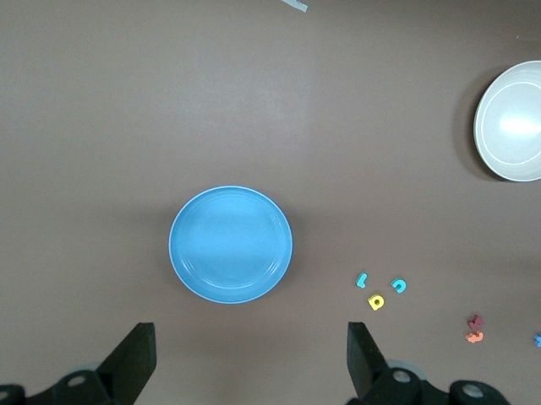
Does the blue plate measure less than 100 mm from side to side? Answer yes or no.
No.

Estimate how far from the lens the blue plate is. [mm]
549 mm.

